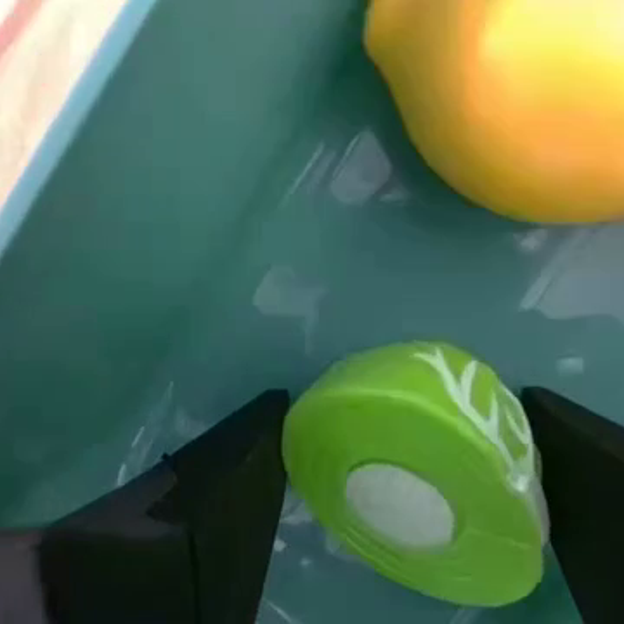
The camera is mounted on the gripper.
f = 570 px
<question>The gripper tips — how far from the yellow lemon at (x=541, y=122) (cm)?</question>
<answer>Approx. 5.8 centimetres</answer>
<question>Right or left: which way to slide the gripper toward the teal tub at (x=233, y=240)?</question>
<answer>Left</answer>
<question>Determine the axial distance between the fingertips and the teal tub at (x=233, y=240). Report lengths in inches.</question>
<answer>Approx. 0.3 inches</answer>
